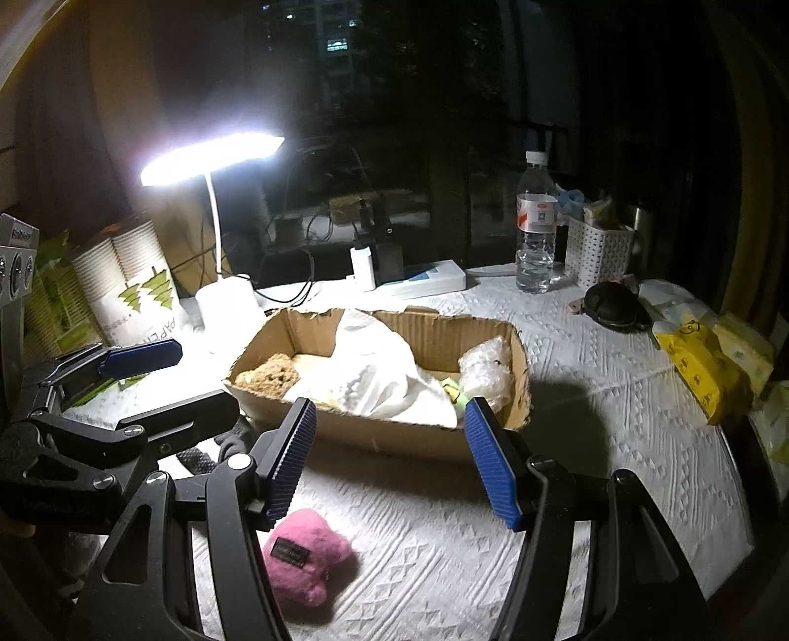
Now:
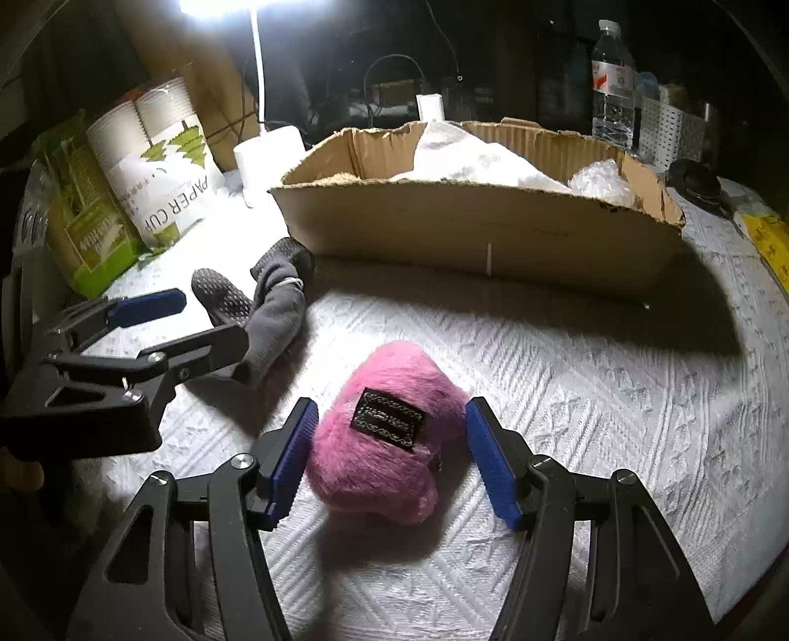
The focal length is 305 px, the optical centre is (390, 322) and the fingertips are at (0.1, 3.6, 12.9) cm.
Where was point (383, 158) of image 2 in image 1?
[313, 333]
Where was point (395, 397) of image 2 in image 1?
[292, 542]
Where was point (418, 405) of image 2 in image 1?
[305, 546]
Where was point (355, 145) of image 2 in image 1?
[290, 321]
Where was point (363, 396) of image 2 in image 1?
[277, 541]
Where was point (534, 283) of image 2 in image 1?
[411, 459]
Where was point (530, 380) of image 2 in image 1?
[394, 531]
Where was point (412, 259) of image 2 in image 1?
[325, 438]
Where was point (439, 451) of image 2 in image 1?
[324, 569]
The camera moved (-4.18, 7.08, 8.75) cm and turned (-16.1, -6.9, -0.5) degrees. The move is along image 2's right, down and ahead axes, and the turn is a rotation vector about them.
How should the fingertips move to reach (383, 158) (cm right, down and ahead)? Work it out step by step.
Same point in image 1: (313, 333)
Lens distortion: too large to triangulate
Depth by eye: about 26.1 cm
Right of the camera: about -0.6 cm
Down from the camera: about -15.6 cm
From the fingertips = (right, down, depth) - fingertips = (-0.6, -15.6, 26.1) - (0.1, 3.6, 12.9) = (-0.7, -19.2, 13.2) cm
Between the fingers? no
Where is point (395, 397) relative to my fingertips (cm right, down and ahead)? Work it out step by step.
Same point in image 1: (292, 542)
Lens distortion: too large to triangulate
Depth by eye: about 10.9 cm
Right of the camera = (x - centre x) * depth / focal length = (395 - 390) * 10.9 / 305 = 0.2 cm
Down from the camera = (y - centre y) * depth / focal length = (397 - 322) * 10.9 / 305 = 2.7 cm
From the fingertips = (right, down, depth) - fingertips = (0.2, 2.7, 10.9) - (0.1, 3.6, 12.9) = (0.1, -0.9, -2.0) cm
Between the fingers? maybe
